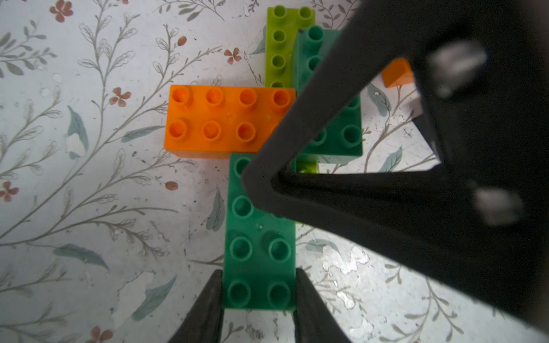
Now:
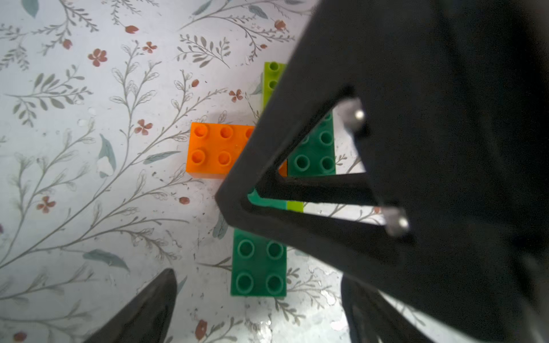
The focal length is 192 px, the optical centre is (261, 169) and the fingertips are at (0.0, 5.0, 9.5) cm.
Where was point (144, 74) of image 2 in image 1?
[119, 30]
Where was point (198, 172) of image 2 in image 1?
[179, 149]
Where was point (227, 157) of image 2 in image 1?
[216, 129]
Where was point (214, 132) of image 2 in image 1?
[199, 96]
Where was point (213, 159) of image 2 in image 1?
[196, 132]
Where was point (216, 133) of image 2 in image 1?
[201, 97]
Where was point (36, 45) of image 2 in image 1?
out of view
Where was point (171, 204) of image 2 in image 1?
[156, 190]
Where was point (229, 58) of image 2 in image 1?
[224, 8]
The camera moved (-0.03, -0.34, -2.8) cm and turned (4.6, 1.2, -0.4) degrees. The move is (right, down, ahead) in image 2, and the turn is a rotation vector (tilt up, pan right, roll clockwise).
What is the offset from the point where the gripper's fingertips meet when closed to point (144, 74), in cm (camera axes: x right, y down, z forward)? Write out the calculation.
Same point in image 1: (119, 30)
Lens distortion: small
Corrected for the turn = (119, 30) rotated by (-4.6, -1.2, 0.4) degrees = (121, 49)
Parallax in y = 49 − 74 = -25 px
Pixels from centre = 49 − 169 = -120 px
Depth = (focal length × move down − pixels from centre × move ahead) ÷ parallax = (192 × (-0.34) − (-120) × (-2.8)) ÷ (-25) = (-65.28 − 336) ÷ (-25) = -401.28 ÷ (-25) = 16.1 cm
Right of the camera ≈ -9.8 cm
Down from the camera ≈ -7.5 cm
From the fingertips = (right, down, depth) − fingertips = (-9.8, -7.5, 16.1) − (0.0, 5.0, 9.5) = (-9.8, -12.5, 6.6) cm
Would the fingertips close on that exact spot? no
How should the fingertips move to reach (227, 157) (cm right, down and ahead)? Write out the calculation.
Same point in image 1: (216, 129)
Lens distortion: small, but non-square pixels can throw off triangulation
Depth by eye ≈ 12.4 cm
Right of the camera = (x − centre x) × depth ÷ focal length = (227 − 261) × 12.4 ÷ 192 = -2.2 cm
Down from the camera = (y − centre y) × depth ÷ focal length = (157 − 169) × 12.4 ÷ 192 = -0.8 cm
From the fingertips = (right, down, depth) − fingertips = (-2.2, -0.8, 12.4) − (0.0, 5.0, 9.5) = (-2.2, -5.8, 2.9) cm
Would the fingertips close on that exact spot? no
